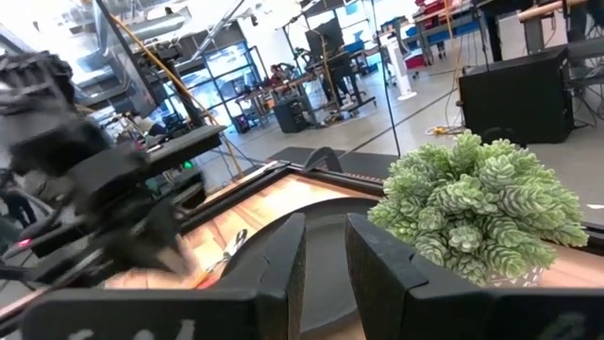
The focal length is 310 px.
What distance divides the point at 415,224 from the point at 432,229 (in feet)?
0.073

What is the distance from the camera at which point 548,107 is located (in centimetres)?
192.8

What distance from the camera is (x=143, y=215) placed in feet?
1.003

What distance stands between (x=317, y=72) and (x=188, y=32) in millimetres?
2234

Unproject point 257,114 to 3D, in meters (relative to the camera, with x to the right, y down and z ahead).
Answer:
(-0.749, -1.013, 5.442)

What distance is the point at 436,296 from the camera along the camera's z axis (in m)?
0.053

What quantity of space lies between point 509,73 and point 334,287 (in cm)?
222.6

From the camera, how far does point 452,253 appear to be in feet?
0.763

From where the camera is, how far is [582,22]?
2.116m

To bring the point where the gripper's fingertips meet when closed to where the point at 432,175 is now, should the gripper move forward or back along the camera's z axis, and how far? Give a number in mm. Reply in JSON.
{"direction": "forward", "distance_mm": 156}

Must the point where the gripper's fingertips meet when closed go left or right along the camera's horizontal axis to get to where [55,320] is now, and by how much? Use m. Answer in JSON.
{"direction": "left", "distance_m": 0.039}

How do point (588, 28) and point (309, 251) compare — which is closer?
point (309, 251)

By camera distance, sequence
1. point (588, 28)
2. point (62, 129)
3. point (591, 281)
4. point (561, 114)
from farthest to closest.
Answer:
point (588, 28)
point (561, 114)
point (62, 129)
point (591, 281)

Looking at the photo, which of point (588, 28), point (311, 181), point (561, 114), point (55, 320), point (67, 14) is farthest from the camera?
point (67, 14)

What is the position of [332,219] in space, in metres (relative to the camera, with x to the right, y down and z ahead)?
(0.056, 0.080, 0.510)

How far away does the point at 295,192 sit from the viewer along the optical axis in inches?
26.85

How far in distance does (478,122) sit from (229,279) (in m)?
2.530

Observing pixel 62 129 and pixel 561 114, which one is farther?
pixel 561 114

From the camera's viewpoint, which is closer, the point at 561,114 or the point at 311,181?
the point at 311,181

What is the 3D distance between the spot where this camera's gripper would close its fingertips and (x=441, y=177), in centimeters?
18.8

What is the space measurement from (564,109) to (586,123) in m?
0.329

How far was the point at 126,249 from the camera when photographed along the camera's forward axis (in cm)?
29.2

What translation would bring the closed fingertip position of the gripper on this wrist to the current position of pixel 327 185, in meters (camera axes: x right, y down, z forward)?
(0.051, 0.011, 0.540)

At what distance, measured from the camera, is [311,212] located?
1.782ft

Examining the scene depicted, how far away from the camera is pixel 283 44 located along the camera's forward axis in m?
5.483

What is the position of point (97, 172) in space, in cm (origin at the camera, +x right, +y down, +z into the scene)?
(-19.3, 0.1, 29.0)

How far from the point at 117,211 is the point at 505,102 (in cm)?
241.0
